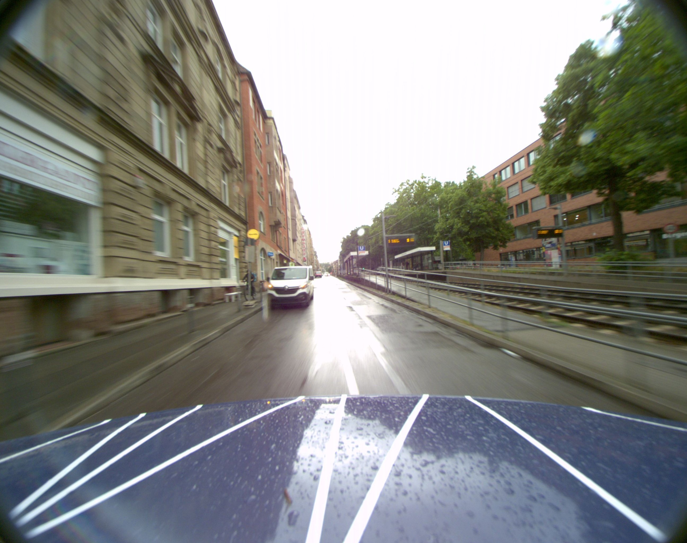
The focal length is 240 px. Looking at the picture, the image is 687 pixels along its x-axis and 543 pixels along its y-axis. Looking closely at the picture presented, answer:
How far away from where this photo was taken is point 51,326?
16.5ft

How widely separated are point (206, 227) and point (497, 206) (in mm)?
34002

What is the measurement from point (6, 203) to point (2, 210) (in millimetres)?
213

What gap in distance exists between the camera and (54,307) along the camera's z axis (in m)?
5.07

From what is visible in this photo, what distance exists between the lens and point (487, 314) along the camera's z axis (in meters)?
7.81

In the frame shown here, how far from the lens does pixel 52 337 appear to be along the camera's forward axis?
5.01m

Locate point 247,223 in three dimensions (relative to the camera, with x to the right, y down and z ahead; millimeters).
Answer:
(-7758, -4073, 19328)

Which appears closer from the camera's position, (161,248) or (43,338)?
(43,338)

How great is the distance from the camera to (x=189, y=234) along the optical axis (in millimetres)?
10288

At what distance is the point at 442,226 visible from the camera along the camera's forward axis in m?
31.5

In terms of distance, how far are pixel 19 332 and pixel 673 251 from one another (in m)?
40.3

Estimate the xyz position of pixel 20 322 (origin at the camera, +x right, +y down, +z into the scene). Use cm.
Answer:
(-581, 87, 433)

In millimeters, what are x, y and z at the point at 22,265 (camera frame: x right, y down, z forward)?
(-6383, -165, 4771)

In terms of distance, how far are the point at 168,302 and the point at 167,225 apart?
2.77m

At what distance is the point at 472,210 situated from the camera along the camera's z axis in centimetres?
2906

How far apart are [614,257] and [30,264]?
26.9 m

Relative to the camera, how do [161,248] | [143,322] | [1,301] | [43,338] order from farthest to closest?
[161,248], [143,322], [43,338], [1,301]

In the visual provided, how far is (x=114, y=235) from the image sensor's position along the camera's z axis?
19.9 ft

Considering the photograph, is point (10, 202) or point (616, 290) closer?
point (10, 202)

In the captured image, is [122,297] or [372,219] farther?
[372,219]

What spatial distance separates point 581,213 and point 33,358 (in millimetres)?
44768

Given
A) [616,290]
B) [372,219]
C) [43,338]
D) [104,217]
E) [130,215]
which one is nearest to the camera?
[43,338]

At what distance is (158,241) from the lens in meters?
8.56
